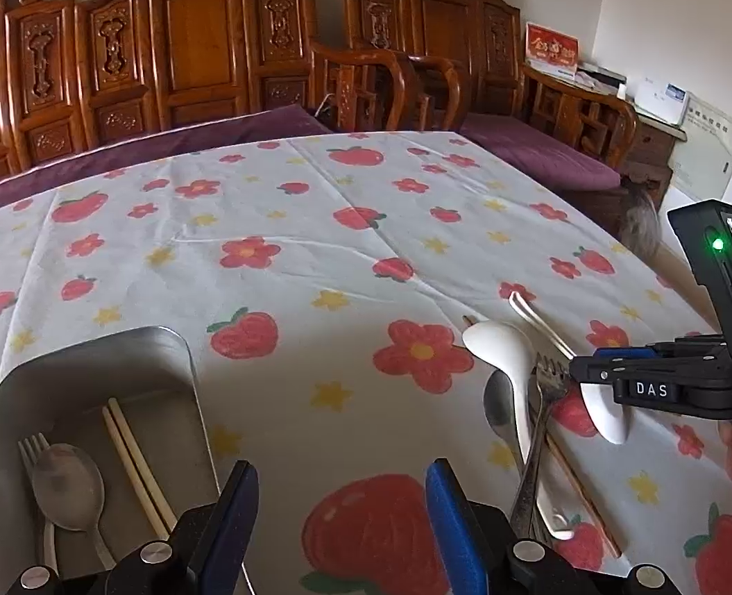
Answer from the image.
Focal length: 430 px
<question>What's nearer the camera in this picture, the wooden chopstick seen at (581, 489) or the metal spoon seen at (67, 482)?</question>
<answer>Weighing the wooden chopstick seen at (581, 489) against the metal spoon seen at (67, 482) for camera distance, the nearer is the metal spoon.</answer>
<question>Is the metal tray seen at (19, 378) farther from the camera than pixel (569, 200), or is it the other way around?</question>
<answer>Seen from the camera, of the metal tray seen at (19, 378) and pixel (569, 200) the further one is pixel (569, 200).</answer>
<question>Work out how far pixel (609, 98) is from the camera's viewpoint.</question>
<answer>The camera depth at pixel (609, 98) is 108.7cm.</answer>
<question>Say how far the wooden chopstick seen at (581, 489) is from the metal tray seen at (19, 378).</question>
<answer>The real-world distance between the wooden chopstick seen at (581, 489) and the metal tray seen at (19, 378) is approximately 33.9cm.</answer>
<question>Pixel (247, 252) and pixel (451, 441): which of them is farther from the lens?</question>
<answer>Out of pixel (247, 252) and pixel (451, 441), the one further from the camera is pixel (247, 252).</answer>
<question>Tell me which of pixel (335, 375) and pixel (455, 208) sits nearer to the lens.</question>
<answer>Between pixel (335, 375) and pixel (455, 208), the lens is nearest to pixel (335, 375).</answer>
